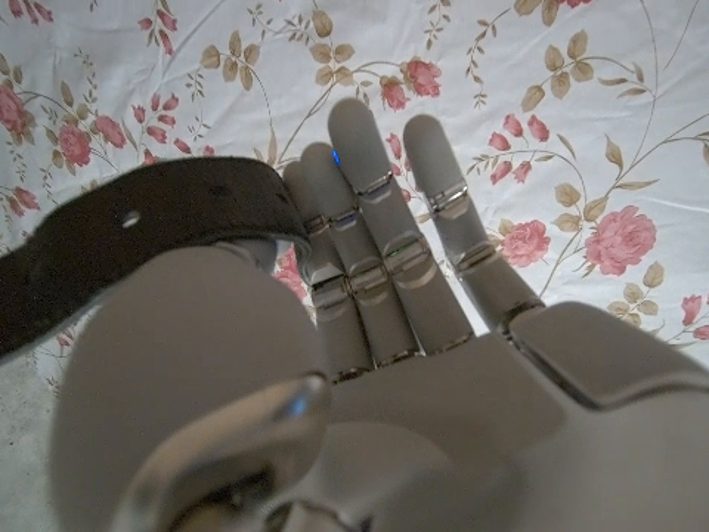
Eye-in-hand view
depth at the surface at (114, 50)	16 inches
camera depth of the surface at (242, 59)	14 inches
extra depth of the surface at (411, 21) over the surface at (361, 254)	8 inches
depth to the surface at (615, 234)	13 inches
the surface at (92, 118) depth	17 inches
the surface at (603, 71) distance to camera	12 inches
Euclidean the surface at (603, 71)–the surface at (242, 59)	14 inches
